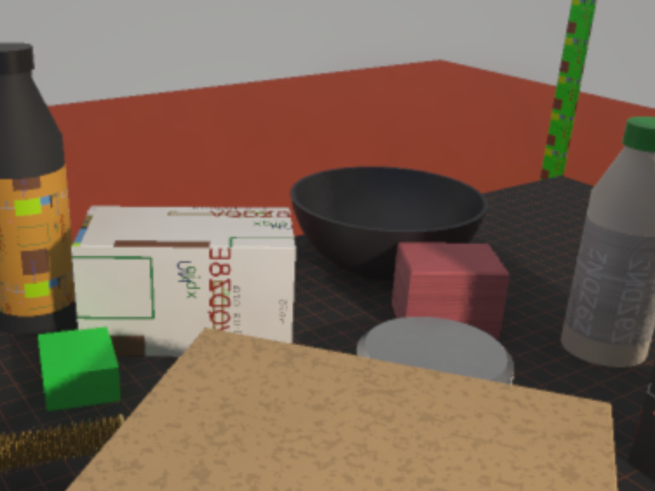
1. Between the bottle at (627, 248) and the block at (79, 368), what's the distance, in cm?
It comes to 32.0 centimetres.
2. Give me the depth of pixel (86, 265). Use cm.
46.7 centimetres.
3. Quick one: depth of the block at (79, 368), in cm?
I'd say 43.7 centimetres.
